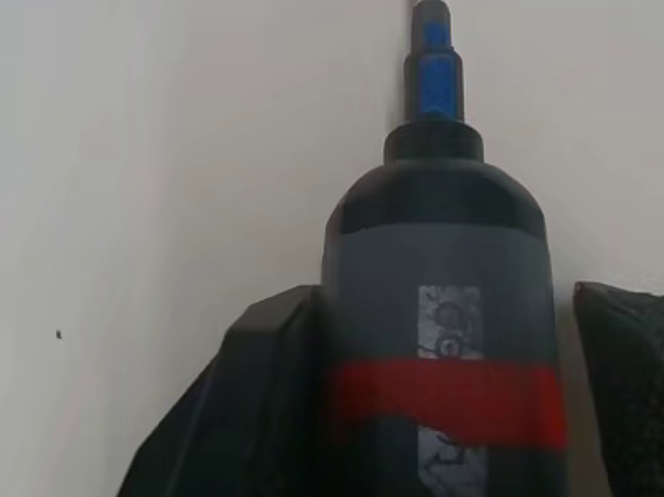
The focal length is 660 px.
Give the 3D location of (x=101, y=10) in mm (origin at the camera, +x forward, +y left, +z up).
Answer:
(132, 45, 47)

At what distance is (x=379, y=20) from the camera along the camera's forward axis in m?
0.119

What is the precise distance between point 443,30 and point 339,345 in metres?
0.058

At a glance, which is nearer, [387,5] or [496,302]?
[496,302]

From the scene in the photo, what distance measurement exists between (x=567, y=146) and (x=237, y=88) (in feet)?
0.192

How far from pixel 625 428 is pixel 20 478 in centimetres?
8.7

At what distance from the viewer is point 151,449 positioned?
2.66 inches

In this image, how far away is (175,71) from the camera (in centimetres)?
12.4

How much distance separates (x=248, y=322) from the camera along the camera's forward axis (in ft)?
0.277

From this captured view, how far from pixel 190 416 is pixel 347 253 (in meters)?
0.034

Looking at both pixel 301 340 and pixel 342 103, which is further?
pixel 342 103

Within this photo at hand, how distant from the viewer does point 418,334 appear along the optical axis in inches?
3.26

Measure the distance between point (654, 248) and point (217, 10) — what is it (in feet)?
0.293

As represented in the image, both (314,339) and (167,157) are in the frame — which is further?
(167,157)

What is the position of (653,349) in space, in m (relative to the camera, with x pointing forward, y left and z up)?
(0.070, -0.036, -0.011)

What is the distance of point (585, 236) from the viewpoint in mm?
97

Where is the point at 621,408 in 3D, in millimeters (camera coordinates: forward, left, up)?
(79, -36, -20)

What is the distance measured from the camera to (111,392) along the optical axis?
0.343ft

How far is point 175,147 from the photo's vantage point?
0.389 ft

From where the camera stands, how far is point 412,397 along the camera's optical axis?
80 mm
